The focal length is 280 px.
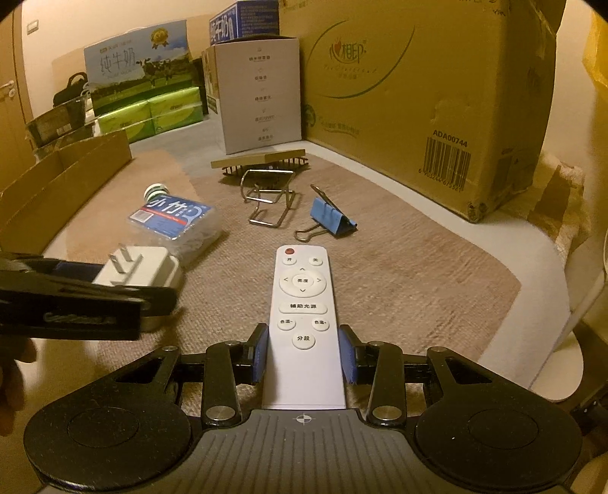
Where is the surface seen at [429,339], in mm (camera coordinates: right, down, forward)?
(80, 48, 162)

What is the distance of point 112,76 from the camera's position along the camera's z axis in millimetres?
470

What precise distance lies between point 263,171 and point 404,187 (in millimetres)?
171

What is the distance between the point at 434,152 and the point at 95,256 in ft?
1.22

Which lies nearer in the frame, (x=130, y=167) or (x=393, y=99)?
(x=393, y=99)

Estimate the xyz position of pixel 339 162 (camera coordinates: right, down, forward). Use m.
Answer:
(0.050, -0.138, 0.375)

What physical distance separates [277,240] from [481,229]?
205 millimetres

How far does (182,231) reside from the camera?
0.696 feet

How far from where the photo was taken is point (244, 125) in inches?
15.72

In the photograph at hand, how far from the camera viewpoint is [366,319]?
17.9cm

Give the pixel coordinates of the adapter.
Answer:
(141, 266)

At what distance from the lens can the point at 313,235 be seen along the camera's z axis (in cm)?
25.0

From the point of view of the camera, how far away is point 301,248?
0.714ft

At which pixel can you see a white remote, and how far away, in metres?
[304,300], 0.158 metres

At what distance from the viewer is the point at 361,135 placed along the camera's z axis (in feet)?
1.13

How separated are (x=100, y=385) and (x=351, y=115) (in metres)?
0.39

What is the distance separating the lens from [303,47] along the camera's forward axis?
35.2cm

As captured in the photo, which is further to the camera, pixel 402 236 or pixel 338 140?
pixel 338 140

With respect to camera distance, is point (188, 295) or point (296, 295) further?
point (188, 295)
